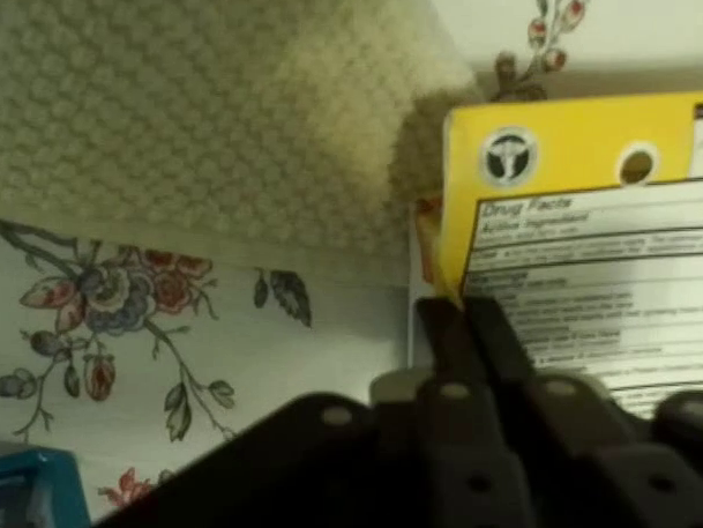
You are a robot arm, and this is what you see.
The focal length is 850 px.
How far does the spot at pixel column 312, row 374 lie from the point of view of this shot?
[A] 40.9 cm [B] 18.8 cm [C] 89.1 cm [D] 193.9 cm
[B]
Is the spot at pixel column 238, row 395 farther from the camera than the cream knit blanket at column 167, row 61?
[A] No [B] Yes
[B]
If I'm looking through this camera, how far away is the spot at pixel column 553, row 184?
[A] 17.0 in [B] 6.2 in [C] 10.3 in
[B]
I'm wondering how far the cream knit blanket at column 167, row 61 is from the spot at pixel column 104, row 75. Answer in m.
0.010 m.
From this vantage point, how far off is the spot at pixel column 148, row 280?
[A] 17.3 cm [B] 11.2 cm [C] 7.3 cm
[A]
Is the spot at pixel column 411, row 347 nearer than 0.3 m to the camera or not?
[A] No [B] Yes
[B]
